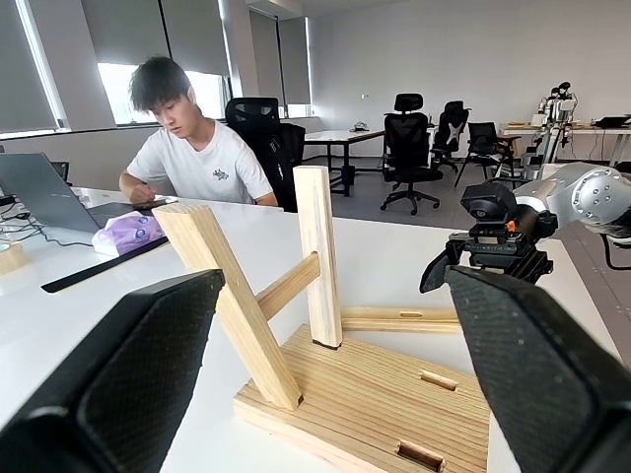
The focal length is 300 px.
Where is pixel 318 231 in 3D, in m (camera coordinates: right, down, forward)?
(-0.007, -0.028, 0.332)

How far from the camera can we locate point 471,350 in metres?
0.082

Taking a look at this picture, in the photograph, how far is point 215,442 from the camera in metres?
0.288

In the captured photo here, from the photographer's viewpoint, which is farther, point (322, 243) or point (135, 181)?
point (135, 181)

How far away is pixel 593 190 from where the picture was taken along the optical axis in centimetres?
31.3

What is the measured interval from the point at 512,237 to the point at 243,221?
29.00 inches

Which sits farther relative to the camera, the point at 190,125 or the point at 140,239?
the point at 190,125

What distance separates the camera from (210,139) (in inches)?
46.03

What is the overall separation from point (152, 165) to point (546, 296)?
4.587 feet

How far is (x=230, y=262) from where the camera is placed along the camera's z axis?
0.730 feet

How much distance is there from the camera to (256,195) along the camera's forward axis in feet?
4.052

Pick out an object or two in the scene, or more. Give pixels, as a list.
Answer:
- laptop (40, 193)

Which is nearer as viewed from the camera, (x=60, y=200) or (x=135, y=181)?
(x=60, y=200)

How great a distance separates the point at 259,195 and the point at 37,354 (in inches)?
36.21

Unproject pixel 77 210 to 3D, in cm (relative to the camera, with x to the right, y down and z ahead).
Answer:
(-63.3, -11.7, 76.3)

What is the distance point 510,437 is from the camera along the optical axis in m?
0.065

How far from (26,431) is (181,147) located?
52.17 inches

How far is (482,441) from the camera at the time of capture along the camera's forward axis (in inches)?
10.02
